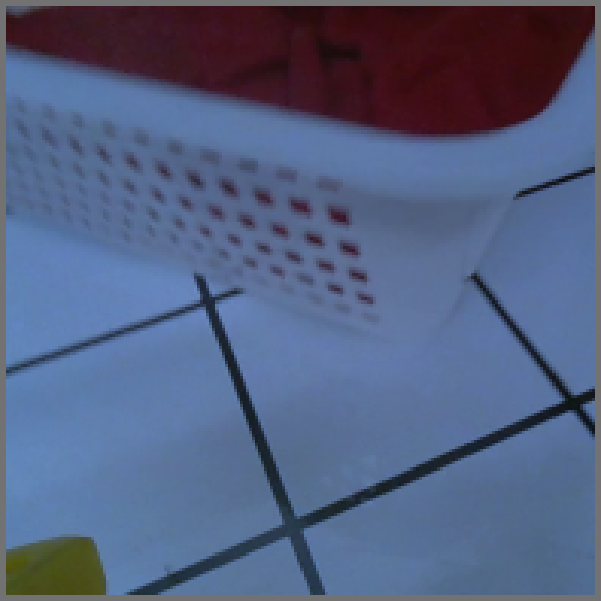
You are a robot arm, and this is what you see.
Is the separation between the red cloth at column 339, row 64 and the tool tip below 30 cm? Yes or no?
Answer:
Yes.
